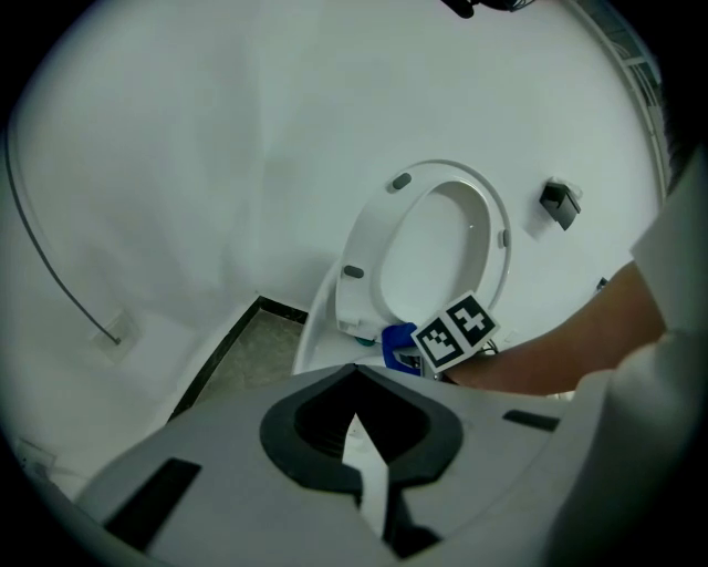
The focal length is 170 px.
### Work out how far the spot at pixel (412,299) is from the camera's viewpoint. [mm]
Roughly 363 mm from the viewpoint.

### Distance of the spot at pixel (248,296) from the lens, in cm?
The camera is 71.9 cm from the spot at pixel (248,296).

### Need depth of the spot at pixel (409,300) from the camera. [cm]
Roughly 36.3 cm.

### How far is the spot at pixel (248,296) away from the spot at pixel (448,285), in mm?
Roughly 811 mm.

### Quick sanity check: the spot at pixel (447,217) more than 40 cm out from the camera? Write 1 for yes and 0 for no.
0

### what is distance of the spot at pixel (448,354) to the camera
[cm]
That's 17.4 cm.

